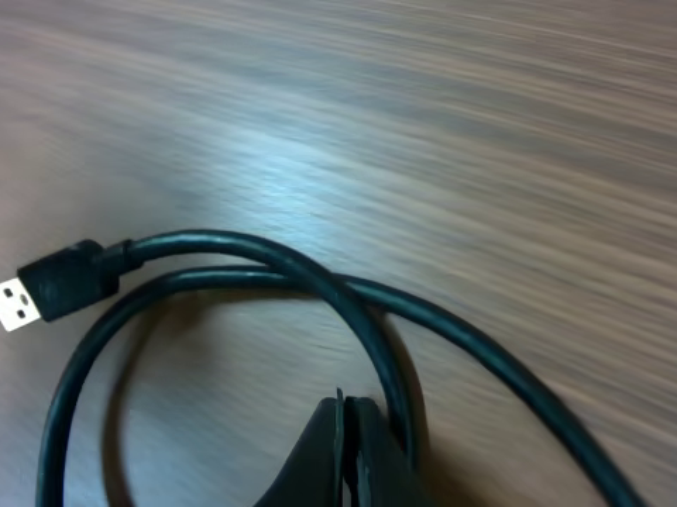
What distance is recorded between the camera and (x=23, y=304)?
13.6 centimetres

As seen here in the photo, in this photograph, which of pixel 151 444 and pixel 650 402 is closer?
pixel 650 402

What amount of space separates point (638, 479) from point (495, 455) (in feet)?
0.083

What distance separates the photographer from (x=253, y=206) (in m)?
0.122

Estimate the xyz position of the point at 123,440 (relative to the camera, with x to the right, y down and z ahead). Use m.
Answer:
(-0.054, 0.047, 0.115)

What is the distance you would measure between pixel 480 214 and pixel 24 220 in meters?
0.138

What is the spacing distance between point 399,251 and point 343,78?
0.052 metres

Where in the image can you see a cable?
(327, 282)

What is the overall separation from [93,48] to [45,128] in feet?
0.106

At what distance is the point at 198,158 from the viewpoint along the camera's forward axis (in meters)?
0.132

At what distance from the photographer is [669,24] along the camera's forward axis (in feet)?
0.334

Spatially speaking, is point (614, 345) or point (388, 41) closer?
point (614, 345)

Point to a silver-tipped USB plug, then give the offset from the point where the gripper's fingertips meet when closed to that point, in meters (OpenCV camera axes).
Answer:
(45, 286), offset (-0.082, -0.026, 0.031)

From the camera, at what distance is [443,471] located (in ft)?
0.302

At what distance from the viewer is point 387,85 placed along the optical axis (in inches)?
4.71

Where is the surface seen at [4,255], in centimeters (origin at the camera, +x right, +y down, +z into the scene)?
(-10.4, 0.1, 14.4)

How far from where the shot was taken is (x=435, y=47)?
0.119 meters

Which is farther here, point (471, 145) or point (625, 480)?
point (471, 145)

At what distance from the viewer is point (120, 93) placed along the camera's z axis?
14.8 centimetres
